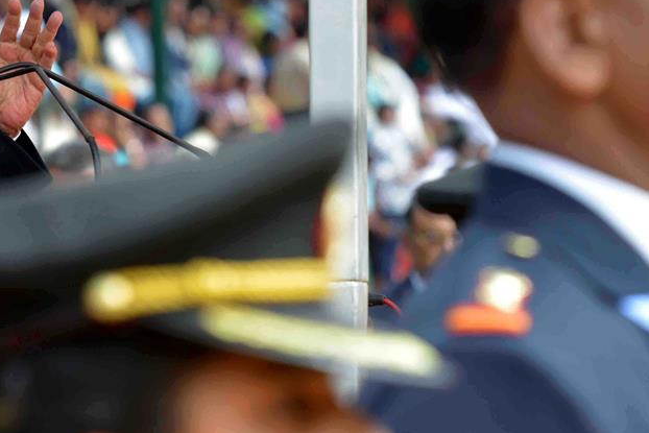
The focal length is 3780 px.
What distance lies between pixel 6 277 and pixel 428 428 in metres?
0.54

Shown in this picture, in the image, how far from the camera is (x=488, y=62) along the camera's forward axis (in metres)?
3.31

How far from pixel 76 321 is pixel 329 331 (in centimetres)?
18

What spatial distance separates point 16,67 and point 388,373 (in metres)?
3.91

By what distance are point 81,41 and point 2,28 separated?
22516 mm

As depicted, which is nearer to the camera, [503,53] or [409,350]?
[409,350]

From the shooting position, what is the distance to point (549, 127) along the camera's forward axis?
3261 millimetres

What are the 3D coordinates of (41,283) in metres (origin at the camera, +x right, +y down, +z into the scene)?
(-0.20, 0.05, 2.61)

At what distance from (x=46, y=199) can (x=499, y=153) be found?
2.69 feet

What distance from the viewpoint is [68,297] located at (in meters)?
2.63

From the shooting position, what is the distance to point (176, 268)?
263 cm

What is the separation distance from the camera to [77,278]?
2.60 m

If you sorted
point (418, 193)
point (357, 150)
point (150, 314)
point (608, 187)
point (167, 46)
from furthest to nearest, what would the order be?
point (167, 46)
point (357, 150)
point (418, 193)
point (608, 187)
point (150, 314)

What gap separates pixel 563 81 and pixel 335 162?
516mm

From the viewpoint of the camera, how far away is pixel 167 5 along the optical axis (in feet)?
113

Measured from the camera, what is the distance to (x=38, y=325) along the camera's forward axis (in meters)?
2.66

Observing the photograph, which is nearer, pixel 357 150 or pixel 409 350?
pixel 409 350

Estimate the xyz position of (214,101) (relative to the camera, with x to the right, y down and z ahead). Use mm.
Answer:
(-935, -975, 32073)

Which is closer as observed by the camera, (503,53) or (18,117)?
(503,53)

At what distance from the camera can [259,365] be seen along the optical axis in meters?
2.63

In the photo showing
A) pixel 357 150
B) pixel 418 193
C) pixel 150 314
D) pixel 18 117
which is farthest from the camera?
pixel 18 117

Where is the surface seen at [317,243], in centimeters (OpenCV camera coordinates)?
(0, 2, 278)

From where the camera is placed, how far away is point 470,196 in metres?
3.85
